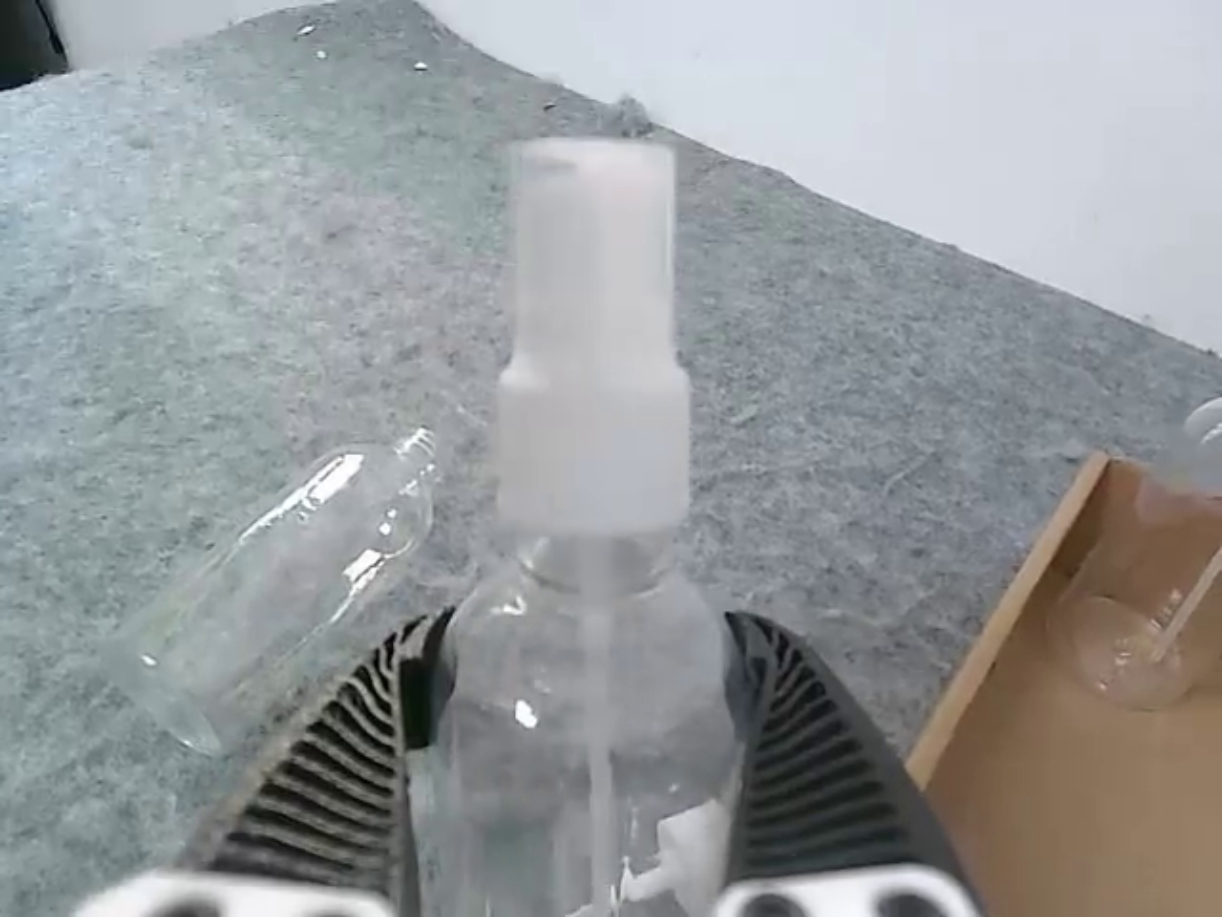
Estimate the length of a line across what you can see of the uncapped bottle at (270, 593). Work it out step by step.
Actual size ≈ 12.6 cm
Endpoints: (151, 713), (432, 432)
Apparent size = √((432 - 151)² + (713 - 432)²) = 397 px
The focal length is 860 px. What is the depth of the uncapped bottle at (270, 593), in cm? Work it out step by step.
Distance from the camera = focal length · actual size / apparent size = 860 · 12.6 / 397 = 27.3 cm
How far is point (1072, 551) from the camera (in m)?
0.270
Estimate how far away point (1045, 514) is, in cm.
31.2
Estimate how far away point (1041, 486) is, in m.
0.322
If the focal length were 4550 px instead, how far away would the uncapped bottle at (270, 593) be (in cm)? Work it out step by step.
Distance from the camera = focal length · actual size / apparent size = 4550 · 12.6 / 397 = 144.4 cm
